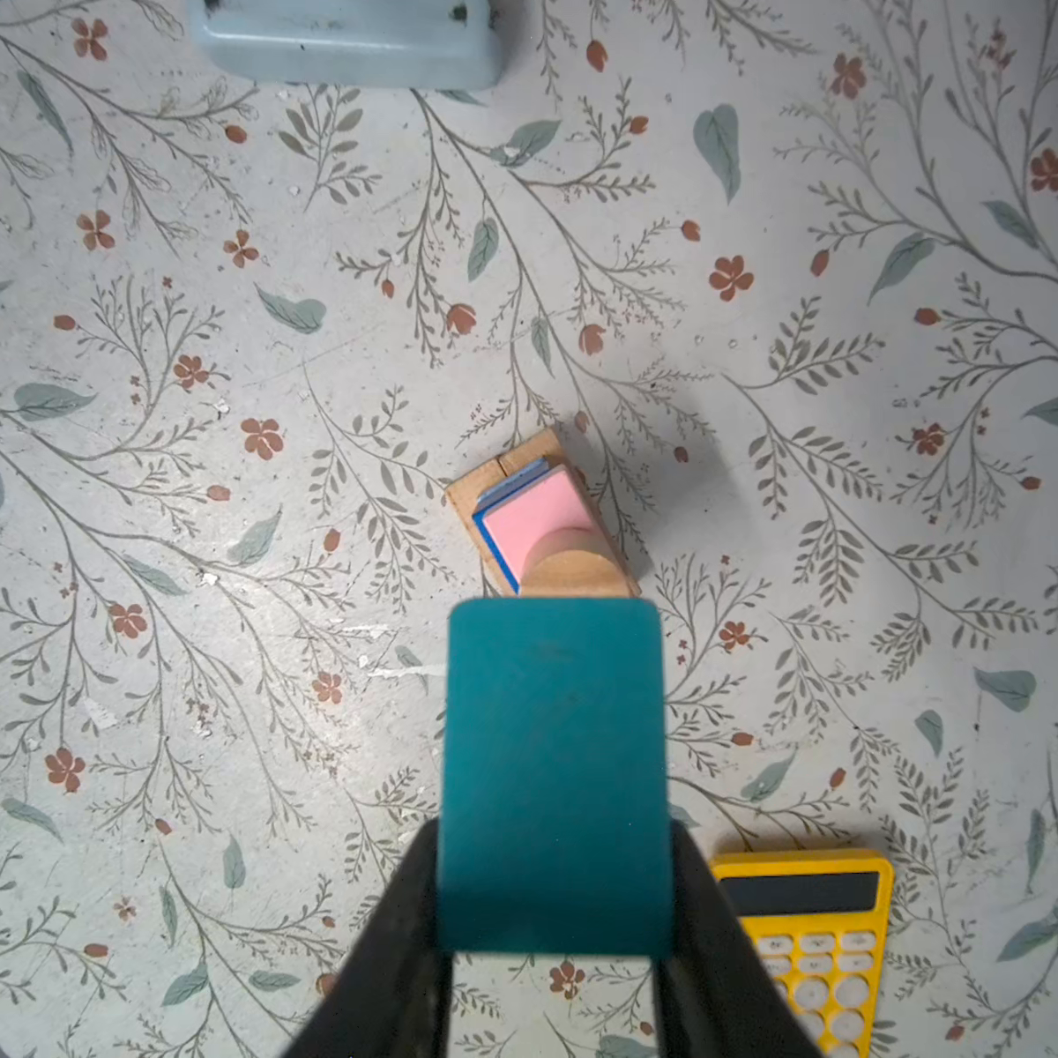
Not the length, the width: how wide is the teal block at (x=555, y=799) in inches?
Best guess: 1.1 in.
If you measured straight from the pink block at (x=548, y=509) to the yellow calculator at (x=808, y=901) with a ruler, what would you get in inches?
Roughly 8.8 in in a straight line.
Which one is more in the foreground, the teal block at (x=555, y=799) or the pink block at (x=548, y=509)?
The teal block is in front.
